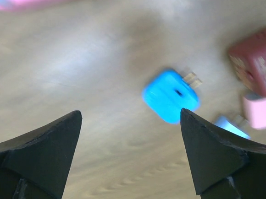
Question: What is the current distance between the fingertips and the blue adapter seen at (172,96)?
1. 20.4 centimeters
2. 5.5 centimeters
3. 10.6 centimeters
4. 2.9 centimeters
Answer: 3. 10.6 centimeters

